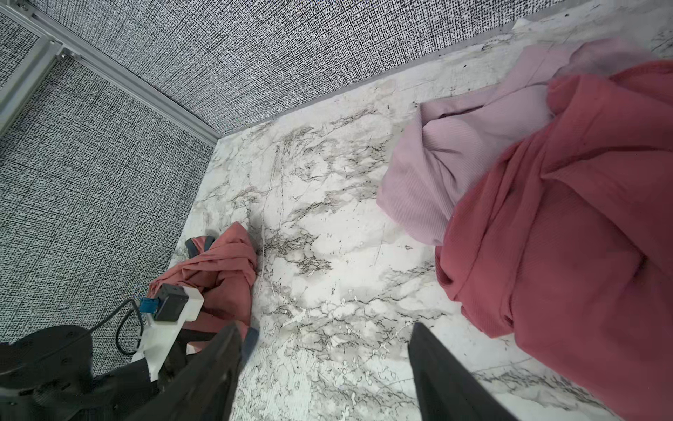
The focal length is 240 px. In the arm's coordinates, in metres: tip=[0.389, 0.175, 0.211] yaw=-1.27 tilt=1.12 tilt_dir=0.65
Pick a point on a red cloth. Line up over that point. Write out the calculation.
Red cloth: pixel (564, 237)
Where the gripper would land: (439, 345)
Error right in the picture ≈ 0.111 m
Error up in the picture ≈ 0.057 m
Picture right, in the arm's axes = (cos(yaw), sin(yaw)) = (cos(-1.27), sin(-1.27)) = (0.296, -0.955)
Picture up, in the arm's axes = (-sin(yaw), cos(yaw)) = (0.955, 0.296)
Move = error right × picture right + error up × picture up = 0.111 × (0.296, -0.955) + 0.057 × (0.955, 0.296) = (0.087, -0.089) m
Target = tip + move = (0.389, 0.175) + (0.087, -0.089) = (0.476, 0.086) m
Length of the move = √(0.087² + (-0.089)²) = 0.124 m
Already lined up (within 0.02 m)? 0.124 ≥ 0.02, so no
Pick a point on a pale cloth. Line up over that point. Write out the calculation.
Pale cloth: pixel (436, 156)
Where the gripper would land: (439, 345)
Error right in the picture ≈ 0.050 m
Error up in the picture ≈ 0.160 m
Picture right, in the arm's axes = (cos(yaw), sin(yaw)) = (cos(-1.27), sin(-1.27)) = (0.296, -0.955)
Picture up, in the arm's axes = (-sin(yaw), cos(yaw)) = (0.955, 0.296)
Move = error right × picture right + error up × picture up = 0.050 × (0.296, -0.955) + 0.160 × (0.955, 0.296) = (0.168, 0.000) m
Target = tip + move = (0.389, 0.175) + (0.168, 0.000) = (0.557, 0.175) m
Length of the move = √(0.168² + 0.000²) = 0.168 m
Already lined up (within 0.02 m)? 0.168 ≥ 0.02, so no
